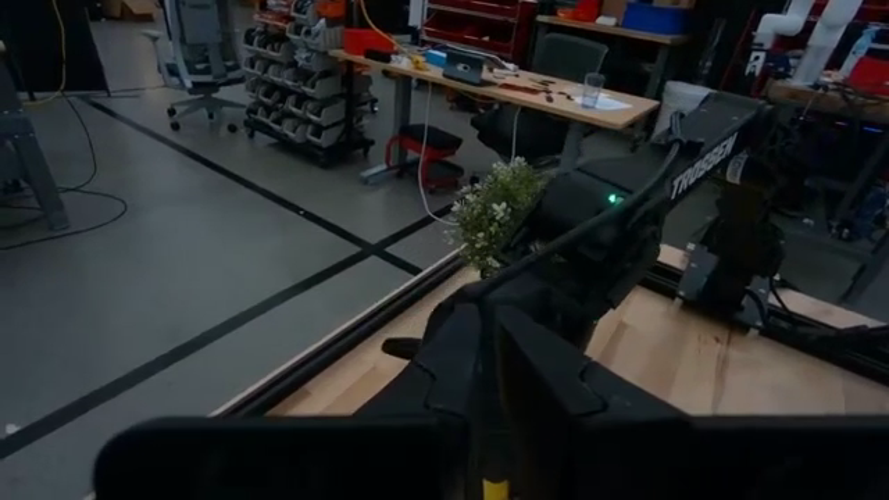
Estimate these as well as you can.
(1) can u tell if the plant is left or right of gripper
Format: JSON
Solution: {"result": "right"}
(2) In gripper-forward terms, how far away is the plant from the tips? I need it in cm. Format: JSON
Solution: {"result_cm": 43.3}
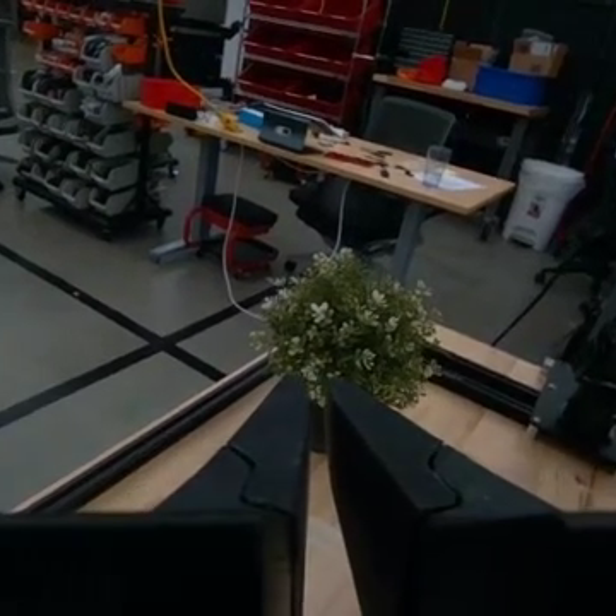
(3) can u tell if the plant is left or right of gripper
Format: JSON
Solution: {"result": "right"}
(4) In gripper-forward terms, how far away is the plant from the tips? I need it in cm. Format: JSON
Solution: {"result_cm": 39.2}
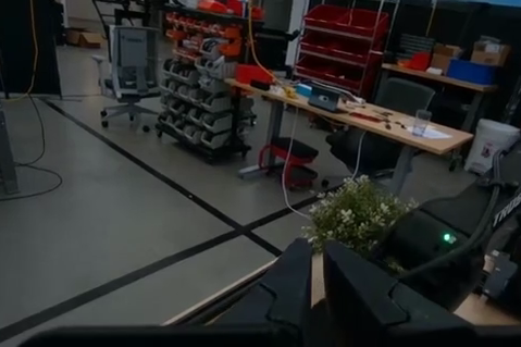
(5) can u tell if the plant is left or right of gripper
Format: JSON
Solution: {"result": "right"}
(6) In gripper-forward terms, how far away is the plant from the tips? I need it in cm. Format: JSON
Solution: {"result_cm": 39.9}
